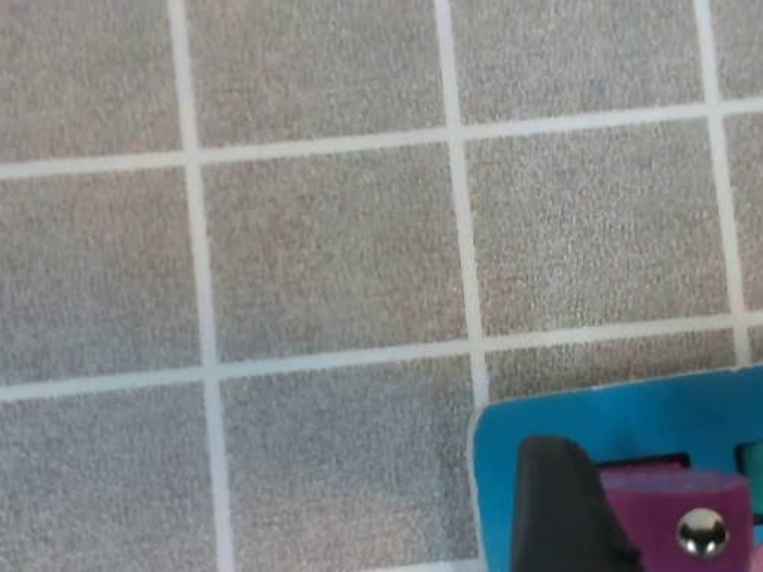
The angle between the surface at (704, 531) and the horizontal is 15°.
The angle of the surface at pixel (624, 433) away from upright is 89°.
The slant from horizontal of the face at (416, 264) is 0°.
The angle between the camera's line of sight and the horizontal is 83°.
